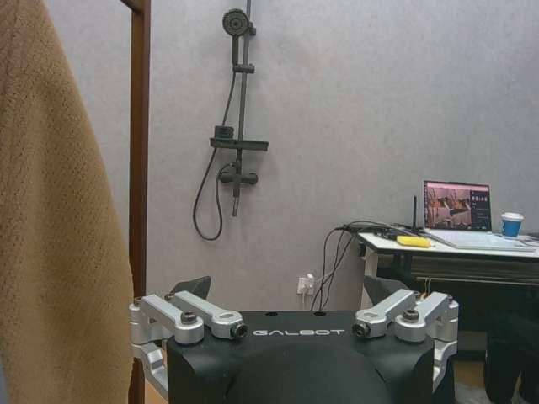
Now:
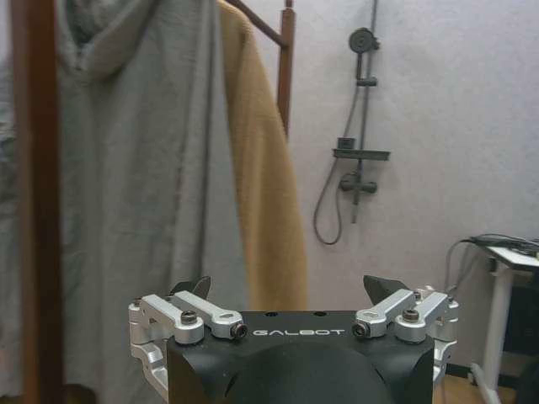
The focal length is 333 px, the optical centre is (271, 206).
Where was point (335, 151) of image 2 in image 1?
[213, 141]
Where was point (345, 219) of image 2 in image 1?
[226, 212]
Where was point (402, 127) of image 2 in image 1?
[280, 117]
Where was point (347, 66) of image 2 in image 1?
[222, 50]
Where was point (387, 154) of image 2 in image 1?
[266, 144]
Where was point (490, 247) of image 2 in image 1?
[360, 234]
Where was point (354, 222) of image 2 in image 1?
[236, 215]
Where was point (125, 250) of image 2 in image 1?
out of view
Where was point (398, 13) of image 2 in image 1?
[273, 0]
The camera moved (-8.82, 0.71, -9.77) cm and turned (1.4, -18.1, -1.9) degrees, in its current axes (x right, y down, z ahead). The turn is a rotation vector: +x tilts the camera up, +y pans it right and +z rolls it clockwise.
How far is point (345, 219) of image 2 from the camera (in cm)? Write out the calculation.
Match in image 1: (226, 212)
Lens distortion: small
Without the rotation = (226, 212) rotated by (-1.4, 18.1, 1.9) degrees = (332, 221)
Parallax in x = 332 - 345 = -13 px
Pixels from centre = 332 - 271 = 61 px
Depth = (focal length * move right - pixels from centre * move ahead) / parallax = (333 * (-8.82) - 61 * (-9.77)) / (-13) = (-2937.06 - (-595.97)) / (-13) = -2341.09 / (-13) = 180.1 cm
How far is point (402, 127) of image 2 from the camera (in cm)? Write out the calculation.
Match in image 1: (280, 117)
Lens distortion: small
Without the rotation = (280, 117) rotated by (-1.4, 18.1, 1.9) degrees = (393, 123)
Parallax in x = 393 - 402 = -9 px, too small to triangulate
Depth ~ 168.2 cm
